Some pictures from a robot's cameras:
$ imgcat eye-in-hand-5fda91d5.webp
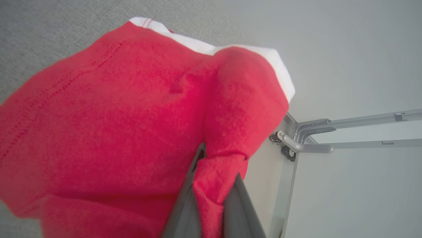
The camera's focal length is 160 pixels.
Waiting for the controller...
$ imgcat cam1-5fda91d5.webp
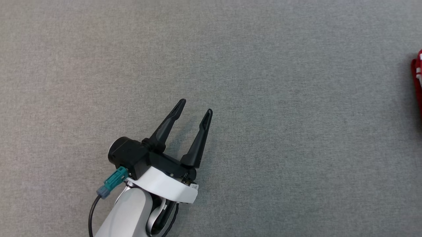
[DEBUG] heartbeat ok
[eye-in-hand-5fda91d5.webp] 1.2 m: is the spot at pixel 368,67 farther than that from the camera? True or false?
false
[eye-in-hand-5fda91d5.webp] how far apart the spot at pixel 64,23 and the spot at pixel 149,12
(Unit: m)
approx 0.084 m
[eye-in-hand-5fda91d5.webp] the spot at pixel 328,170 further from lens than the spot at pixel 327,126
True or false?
false
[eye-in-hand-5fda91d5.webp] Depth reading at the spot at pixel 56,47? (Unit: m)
It's 0.130 m away.
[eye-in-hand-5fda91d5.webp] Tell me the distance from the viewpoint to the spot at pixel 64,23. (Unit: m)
It's about 0.135 m away.
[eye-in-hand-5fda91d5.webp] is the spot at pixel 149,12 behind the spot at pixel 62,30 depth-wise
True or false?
true
